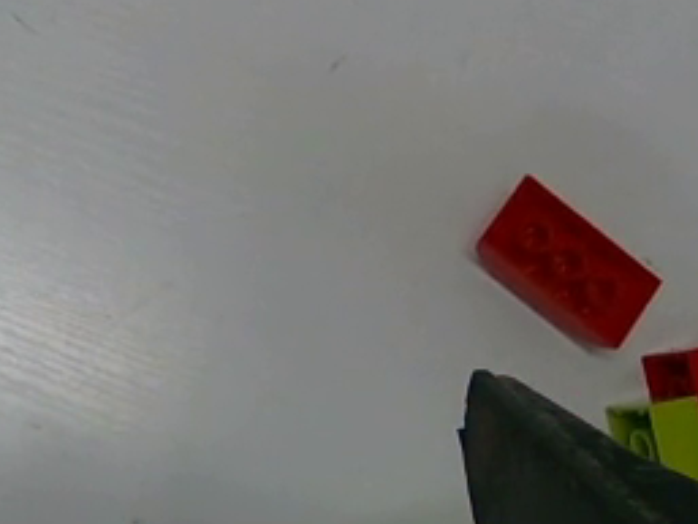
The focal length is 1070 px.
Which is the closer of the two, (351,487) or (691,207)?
(351,487)

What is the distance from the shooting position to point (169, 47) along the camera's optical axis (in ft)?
1.267

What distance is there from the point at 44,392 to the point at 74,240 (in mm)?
54

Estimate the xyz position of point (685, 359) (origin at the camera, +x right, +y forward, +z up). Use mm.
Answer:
(117, 394, -35)

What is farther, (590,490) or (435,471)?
(435,471)

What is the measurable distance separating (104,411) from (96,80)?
0.118m

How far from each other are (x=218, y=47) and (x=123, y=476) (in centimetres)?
15.9

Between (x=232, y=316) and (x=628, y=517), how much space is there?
291 millimetres

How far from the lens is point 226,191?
384 mm

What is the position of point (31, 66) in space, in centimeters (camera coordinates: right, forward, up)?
(-11.4, 37.2, 7.0)

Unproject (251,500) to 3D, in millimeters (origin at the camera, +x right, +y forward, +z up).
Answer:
(-35, 370, -83)

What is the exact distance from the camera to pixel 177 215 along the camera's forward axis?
37.8 cm

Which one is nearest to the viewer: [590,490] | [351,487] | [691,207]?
[590,490]

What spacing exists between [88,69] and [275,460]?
15.5 centimetres

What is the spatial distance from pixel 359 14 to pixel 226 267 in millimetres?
110

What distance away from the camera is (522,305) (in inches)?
16.04

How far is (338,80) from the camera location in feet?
1.317

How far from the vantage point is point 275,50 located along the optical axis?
0.397 meters

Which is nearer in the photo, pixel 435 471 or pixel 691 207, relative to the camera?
pixel 435 471

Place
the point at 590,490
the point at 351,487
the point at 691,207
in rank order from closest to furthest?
the point at 590,490, the point at 351,487, the point at 691,207

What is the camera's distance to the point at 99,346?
36.4 cm

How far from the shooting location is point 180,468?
365 mm

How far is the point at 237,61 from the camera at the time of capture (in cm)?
39.2
